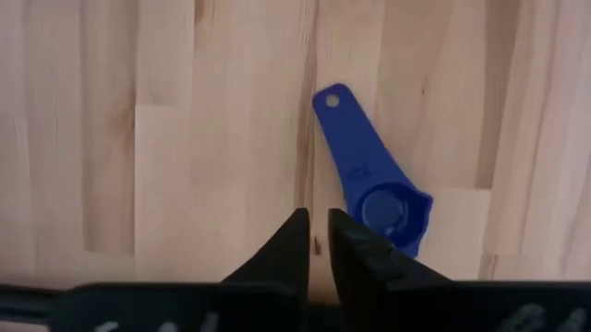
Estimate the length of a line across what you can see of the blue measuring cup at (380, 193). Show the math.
True size ≈ 12.8 cm
Opposite edges: (312, 103), (420, 245)
Apparent size = √((420 − 312)² + (245 − 103)²) = 178 px
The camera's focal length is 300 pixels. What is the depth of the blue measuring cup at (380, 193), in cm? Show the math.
Depth = focal length × true size ÷ apparent size = 300 × 12.8 ÷ 178 = 21.6 cm
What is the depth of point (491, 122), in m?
0.216
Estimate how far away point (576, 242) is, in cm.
22.3
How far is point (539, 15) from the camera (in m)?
0.205
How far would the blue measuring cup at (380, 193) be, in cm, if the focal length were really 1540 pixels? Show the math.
Depth = focal length × true size ÷ apparent size = 1540 × 12.8 ÷ 178 = 110.7 cm
